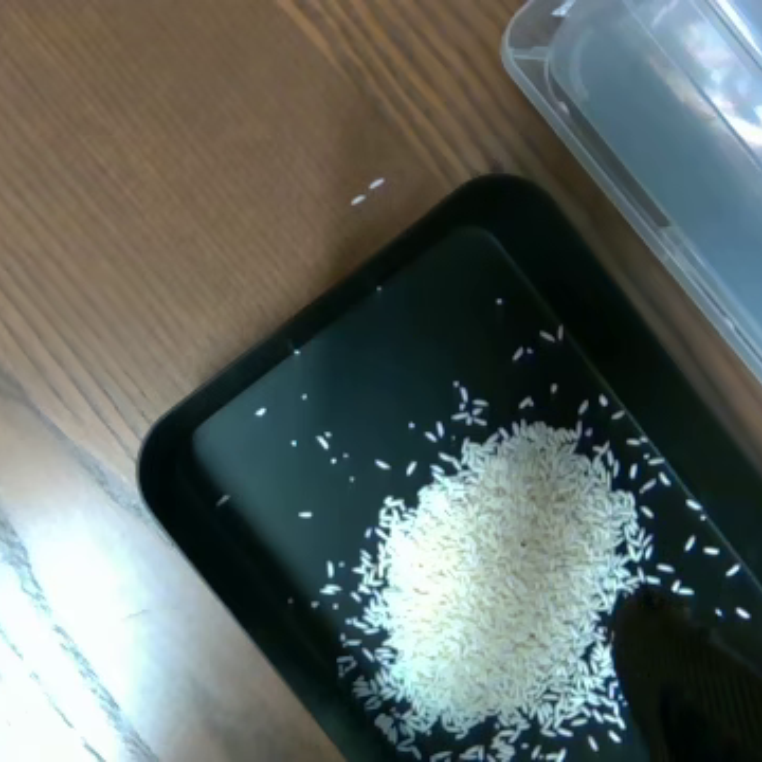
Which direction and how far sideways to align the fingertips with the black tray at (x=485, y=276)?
right: 8.6 cm
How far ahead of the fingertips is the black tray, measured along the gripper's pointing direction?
about 21.0 cm
